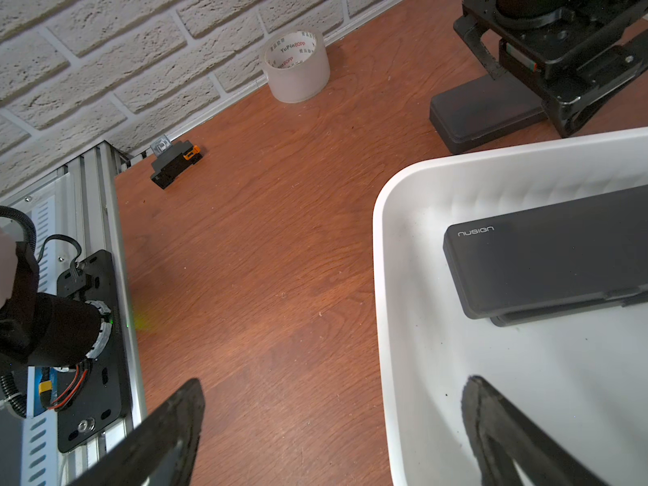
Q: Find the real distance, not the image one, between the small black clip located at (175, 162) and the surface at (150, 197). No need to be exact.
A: roughly 6 centimeters
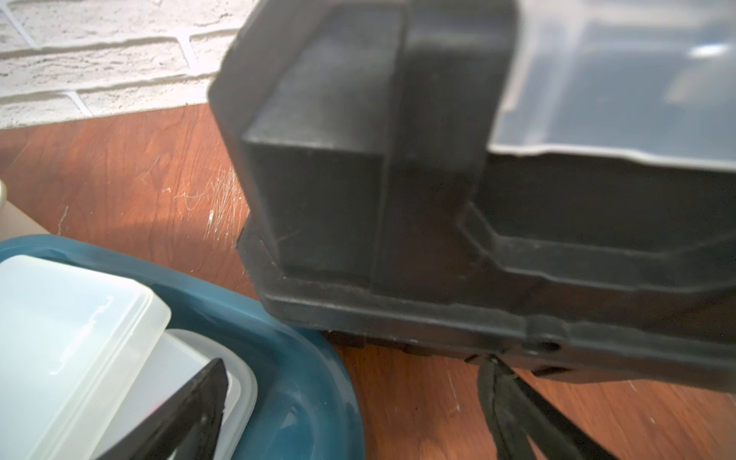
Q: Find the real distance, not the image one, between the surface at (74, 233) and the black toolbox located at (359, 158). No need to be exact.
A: roughly 32 centimeters
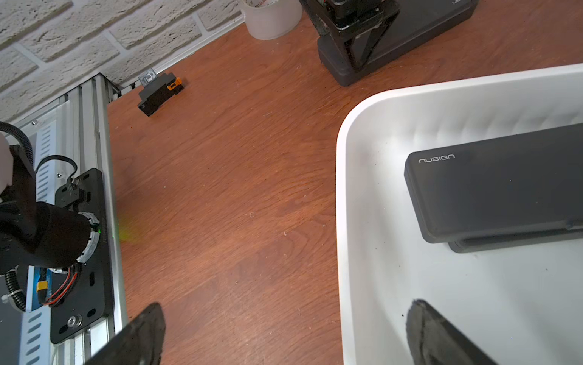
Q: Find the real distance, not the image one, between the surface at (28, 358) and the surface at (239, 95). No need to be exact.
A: roughly 38 centimeters
